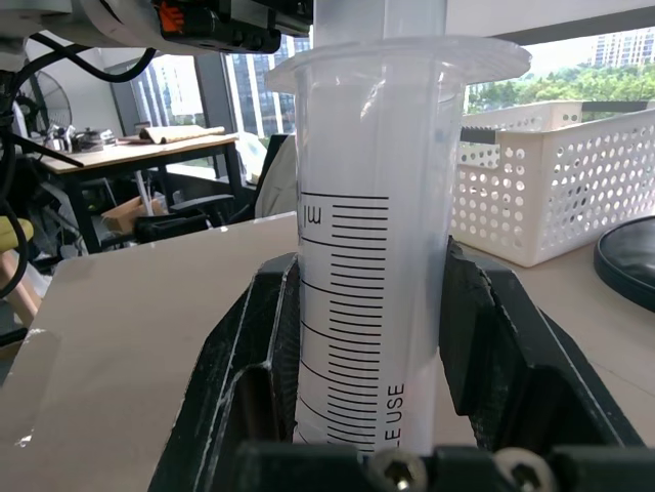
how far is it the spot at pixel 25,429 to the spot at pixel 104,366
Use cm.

6.3

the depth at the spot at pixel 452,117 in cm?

8.2

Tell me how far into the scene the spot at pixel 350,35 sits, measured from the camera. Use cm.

8.2

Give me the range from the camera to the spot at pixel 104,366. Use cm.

31.1

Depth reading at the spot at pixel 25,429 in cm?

25.6

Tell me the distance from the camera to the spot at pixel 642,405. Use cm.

21.3

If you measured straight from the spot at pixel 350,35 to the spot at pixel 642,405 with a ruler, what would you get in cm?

24.8

